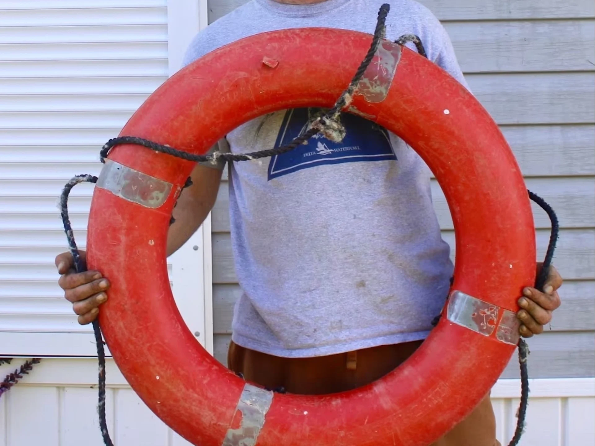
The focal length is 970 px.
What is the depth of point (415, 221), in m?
1.622
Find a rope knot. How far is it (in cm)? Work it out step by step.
Position in the image: (329, 128)
Edges: (313, 121), (344, 134)
Size in the image = sqrt((344 - 313)^2 + (134 - 121)^2) = 34 px
Real size: about 5.4 cm
Depth = focal length * real size / size in the image = 970 * 5.4 / 34 = 154.1 cm
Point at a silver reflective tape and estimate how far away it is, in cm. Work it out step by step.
Position in the image: (483, 317)
Edges: (448, 302), (519, 334)
Size in the image = sqrt((519 - 448)^2 + (334 - 302)^2) = 78 px
Real size: about 12.6 cm
Depth = focal length * real size / size in the image = 970 * 12.6 / 78 = 156.7 cm
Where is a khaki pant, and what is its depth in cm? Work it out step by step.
Position in the image: (351, 379)
Edges: (230, 348), (494, 417)
Size in the image = sqrt((494 - 230)^2 + (417 - 348)^2) = 273 px
Real size: about 47.3 cm
Depth = focal length * real size / size in the image = 970 * 47.3 / 273 = 168.1 cm
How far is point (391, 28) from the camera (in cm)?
160.7
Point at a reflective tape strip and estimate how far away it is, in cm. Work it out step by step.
Position in the image: (134, 185)
Edges: (100, 173), (167, 197)
Size in the image = sqrt((167 - 100)^2 + (197 - 173)^2) = 71 px
Real size: about 11.5 cm
Depth = focal length * real size / size in the image = 970 * 11.5 / 71 = 157.1 cm
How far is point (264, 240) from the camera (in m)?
1.650
